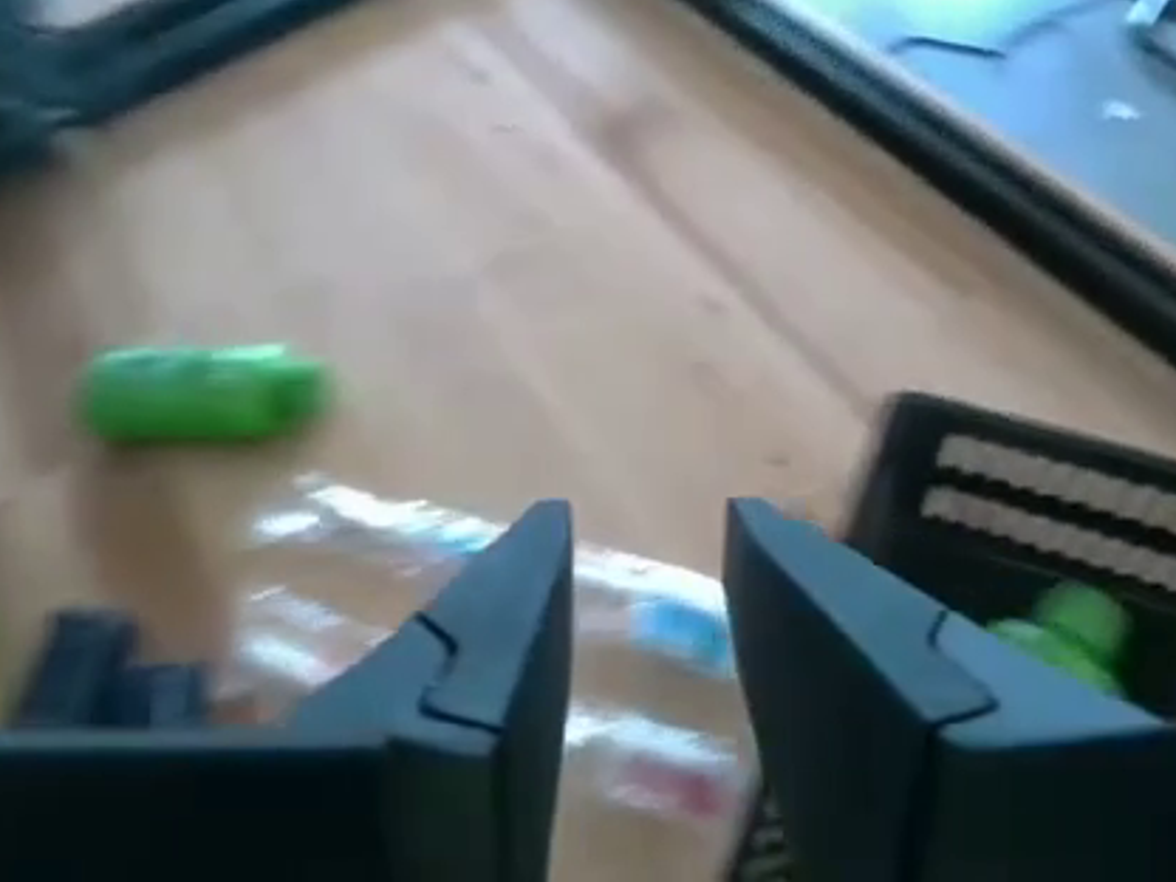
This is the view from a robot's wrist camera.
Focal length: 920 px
* **the green bottle located at (x=165, y=397) overall length:** 10cm
* **true width of the green bottle located at (x=165, y=397):** 4cm
* **camera range to the green bottle located at (x=165, y=397):** 35cm
